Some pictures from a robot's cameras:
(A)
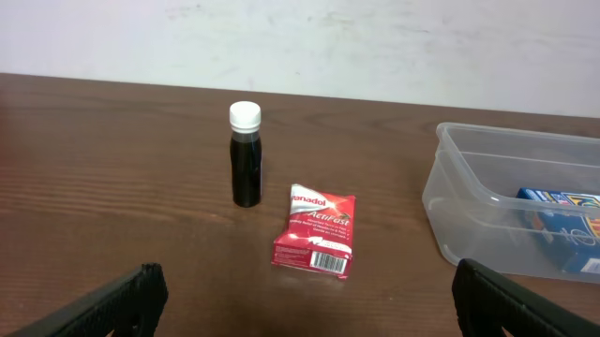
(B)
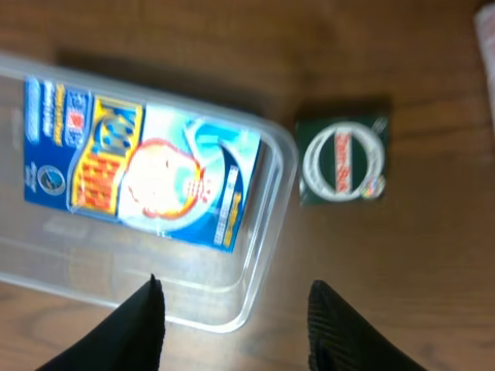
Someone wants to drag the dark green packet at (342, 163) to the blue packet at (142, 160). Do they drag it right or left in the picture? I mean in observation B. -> Left
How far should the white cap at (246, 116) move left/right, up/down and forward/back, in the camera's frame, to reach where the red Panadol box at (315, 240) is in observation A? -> Right 64 mm; down 113 mm; back 20 mm
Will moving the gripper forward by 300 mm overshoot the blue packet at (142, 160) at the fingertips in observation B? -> Yep
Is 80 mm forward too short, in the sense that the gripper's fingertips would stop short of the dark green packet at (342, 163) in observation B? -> Yep
